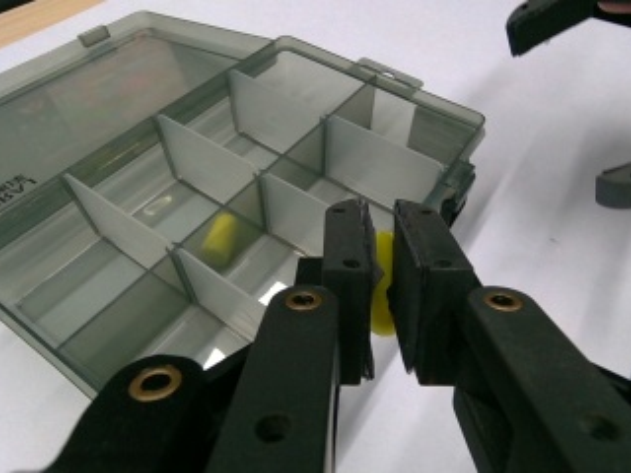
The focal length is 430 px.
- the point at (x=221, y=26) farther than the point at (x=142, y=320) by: 143 mm
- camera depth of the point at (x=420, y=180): 196 mm
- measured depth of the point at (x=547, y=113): 280 mm
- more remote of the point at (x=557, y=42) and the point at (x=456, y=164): the point at (x=557, y=42)
